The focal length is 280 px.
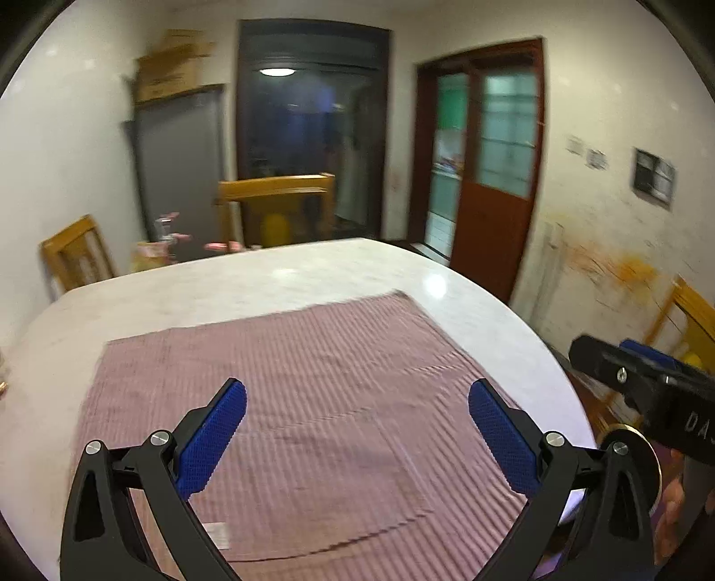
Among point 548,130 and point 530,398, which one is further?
point 548,130

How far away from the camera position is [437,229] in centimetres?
312.0

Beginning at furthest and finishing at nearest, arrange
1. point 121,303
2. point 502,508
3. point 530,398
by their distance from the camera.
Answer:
point 121,303 → point 530,398 → point 502,508

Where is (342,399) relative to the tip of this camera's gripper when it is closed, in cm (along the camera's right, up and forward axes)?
(-1.7, -8.3, 18.5)

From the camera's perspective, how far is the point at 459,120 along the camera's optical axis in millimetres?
2179

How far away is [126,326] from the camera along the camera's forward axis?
1.314ft

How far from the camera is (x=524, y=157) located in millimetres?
1527

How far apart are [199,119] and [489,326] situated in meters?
1.842

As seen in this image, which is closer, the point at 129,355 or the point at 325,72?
the point at 129,355

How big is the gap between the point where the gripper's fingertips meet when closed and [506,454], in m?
0.079

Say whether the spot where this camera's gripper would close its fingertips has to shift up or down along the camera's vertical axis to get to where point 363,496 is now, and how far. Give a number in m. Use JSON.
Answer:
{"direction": "down", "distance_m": 0.148}

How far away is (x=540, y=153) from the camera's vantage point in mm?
1239

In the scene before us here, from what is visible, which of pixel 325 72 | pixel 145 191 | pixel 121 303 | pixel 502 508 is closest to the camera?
pixel 502 508

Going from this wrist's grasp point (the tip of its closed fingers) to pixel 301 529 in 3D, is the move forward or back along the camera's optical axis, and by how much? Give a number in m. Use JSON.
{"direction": "forward", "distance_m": 0.046}

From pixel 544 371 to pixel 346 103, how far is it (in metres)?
2.832

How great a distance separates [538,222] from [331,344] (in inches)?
65.11

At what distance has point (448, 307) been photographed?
1.664 ft

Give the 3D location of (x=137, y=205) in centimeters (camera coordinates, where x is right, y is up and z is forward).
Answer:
(-146.7, 64.7, 132.6)

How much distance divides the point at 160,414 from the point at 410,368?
34.2 centimetres

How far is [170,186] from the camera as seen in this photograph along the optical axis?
53.36 inches

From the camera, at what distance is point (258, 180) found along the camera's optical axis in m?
0.844

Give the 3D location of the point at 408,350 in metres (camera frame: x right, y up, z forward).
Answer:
(0.076, -0.072, 0.397)

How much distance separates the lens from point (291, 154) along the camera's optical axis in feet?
7.667

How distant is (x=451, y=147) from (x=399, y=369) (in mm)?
2834

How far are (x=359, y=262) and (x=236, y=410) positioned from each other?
58.8 cm

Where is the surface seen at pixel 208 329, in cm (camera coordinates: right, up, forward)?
(-25.2, -4.7, 41.7)
